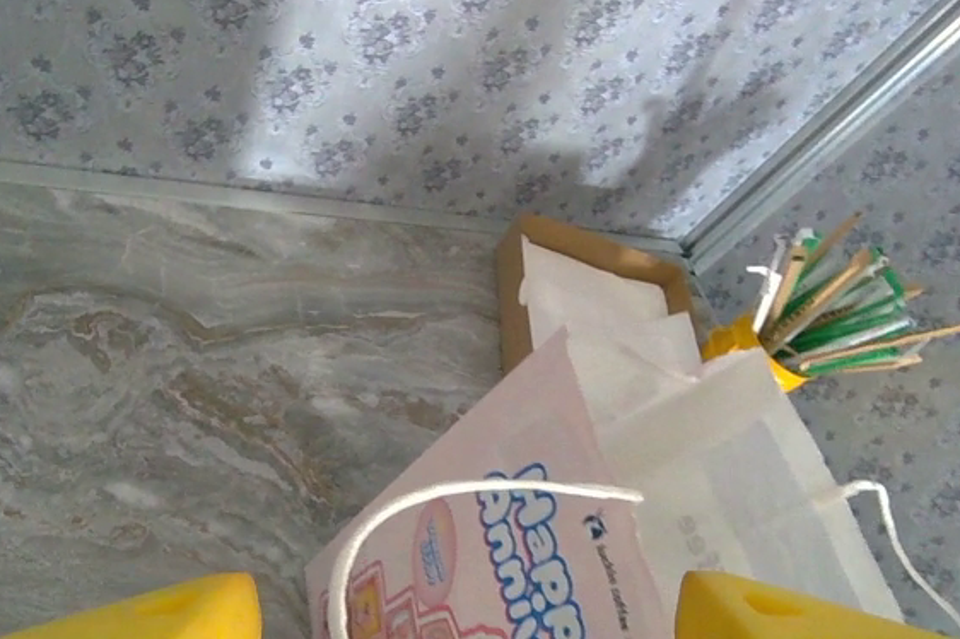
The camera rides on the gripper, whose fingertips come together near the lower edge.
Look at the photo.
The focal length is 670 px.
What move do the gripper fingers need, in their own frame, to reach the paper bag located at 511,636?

The move is 17 mm right, 119 mm down and 103 mm forward.

